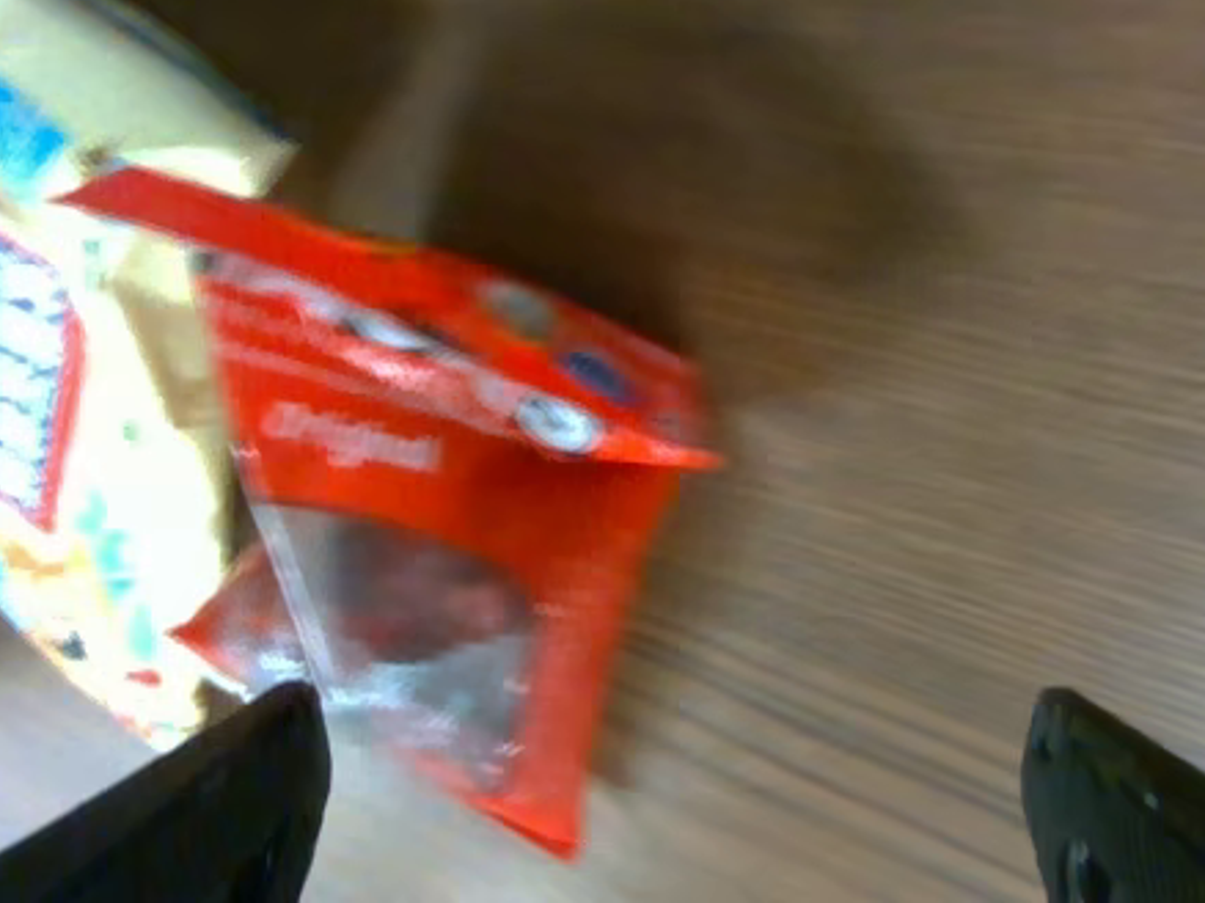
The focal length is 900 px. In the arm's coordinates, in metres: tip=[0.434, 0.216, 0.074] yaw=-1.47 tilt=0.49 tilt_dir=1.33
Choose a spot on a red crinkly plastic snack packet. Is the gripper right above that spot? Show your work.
Red crinkly plastic snack packet: pixel (463, 422)
Going straight down, the gripper lands at: (868, 492)
Error right in the picture: about -0.070 m
Error up in the picture: about 0.010 m
Picture right, in the arm's axes = (cos(yaw), sin(yaw)) = (cos(-1.47), sin(-1.47)) = (0.101, -0.995)
Picture up, in the arm's axes = (-sin(yaw), cos(yaw)) = (0.995, 0.101)
Move = error right * picture right + error up * picture up = -0.070 * (0.101, -0.995) + 0.010 * (0.995, 0.101) = (0.003, 0.071) m
Goal = tip + move = (0.434, 0.216) + (0.003, 0.071) = (0.437, 0.287) m
Distance to move = sqrt(0.003^2 + 0.071^2) = 0.071 m
Lined up (within 0.02 m)? 0.071 >= 0.02, so no
